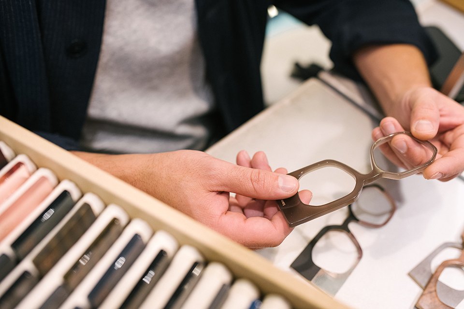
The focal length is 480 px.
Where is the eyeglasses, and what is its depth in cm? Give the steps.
Location: (361, 179)
Endpoints: (282, 213), (429, 142)
Size in pixels = √((429 - 282)² + (213 - 142)²) = 163 px
True size ≈ 13.2 cm
Depth = focal length · true size / size in pixels = 480 · 13.2 / 163 = 38.9 cm
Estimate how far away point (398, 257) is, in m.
0.41
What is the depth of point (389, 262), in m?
0.41
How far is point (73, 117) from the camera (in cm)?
48.6
